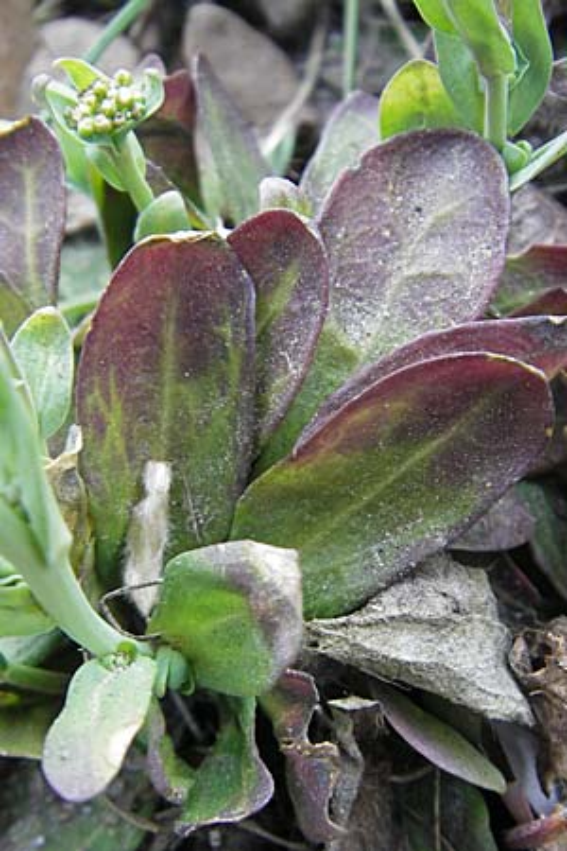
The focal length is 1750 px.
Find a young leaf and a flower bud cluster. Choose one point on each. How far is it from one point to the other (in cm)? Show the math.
Young leaf: pixel (169, 390), depth ≈ 22.2 cm
Flower bud cluster: pixel (106, 106), depth ≈ 22.5 cm
Gap across the image ≈ 3.7 cm
Depth gap = 22.5 − 22.2 = 0.3 cm
Straight-line distance = √(gap across the image² + depth gap²) = √(3.7² + 0.3²) = 3.7 cm
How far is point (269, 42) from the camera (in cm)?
33.6
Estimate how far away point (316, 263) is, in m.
0.218
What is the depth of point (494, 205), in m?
0.231
